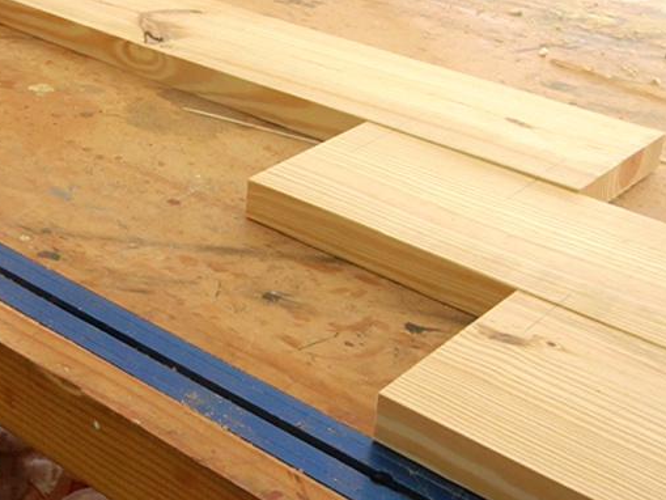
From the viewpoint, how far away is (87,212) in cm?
102

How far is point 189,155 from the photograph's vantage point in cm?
116

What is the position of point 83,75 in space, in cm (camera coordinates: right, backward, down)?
(-33, -131, -23)

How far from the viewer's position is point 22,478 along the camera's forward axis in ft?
6.42

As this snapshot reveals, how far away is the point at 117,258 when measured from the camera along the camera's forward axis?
959 mm

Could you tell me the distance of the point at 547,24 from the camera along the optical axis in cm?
165

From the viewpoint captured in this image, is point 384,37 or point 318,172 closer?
point 318,172

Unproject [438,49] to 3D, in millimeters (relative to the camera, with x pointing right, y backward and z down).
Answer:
(147, -1499, -286)

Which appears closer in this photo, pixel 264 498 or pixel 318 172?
pixel 264 498

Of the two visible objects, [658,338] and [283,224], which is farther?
[283,224]

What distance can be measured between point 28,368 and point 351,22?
917 millimetres

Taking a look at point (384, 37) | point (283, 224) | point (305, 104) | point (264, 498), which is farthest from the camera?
point (384, 37)

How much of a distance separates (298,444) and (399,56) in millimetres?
721

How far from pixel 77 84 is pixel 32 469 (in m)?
0.99

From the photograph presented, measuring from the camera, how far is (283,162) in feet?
3.49

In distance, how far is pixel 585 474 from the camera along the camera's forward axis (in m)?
0.72

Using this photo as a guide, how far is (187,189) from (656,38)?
0.88m

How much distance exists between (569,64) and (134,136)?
650mm

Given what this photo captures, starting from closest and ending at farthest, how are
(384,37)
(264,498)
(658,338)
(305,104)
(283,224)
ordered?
(264,498) < (658,338) < (283,224) < (305,104) < (384,37)

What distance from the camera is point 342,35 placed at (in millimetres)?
1520

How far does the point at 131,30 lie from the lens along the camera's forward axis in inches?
53.0

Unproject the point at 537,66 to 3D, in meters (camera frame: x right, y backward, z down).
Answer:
(0.28, -1.48, -0.25)

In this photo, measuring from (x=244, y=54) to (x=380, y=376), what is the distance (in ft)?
1.92
